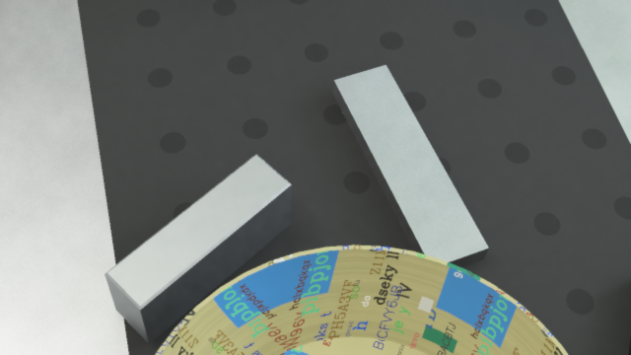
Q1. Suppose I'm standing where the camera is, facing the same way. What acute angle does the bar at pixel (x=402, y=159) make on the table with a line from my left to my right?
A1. 68°

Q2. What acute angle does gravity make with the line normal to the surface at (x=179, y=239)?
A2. 0°

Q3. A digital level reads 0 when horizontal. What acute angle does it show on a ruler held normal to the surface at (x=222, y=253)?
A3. 0°

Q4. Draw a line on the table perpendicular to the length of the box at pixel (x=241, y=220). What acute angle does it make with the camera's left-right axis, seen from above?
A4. 41°

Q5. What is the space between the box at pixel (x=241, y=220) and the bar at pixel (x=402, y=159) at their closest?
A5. 40 millimeters

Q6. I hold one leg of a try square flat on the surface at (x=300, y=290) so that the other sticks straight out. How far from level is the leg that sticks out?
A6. 27°

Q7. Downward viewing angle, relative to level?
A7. 57°

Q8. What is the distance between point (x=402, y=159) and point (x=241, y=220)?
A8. 77 millimeters

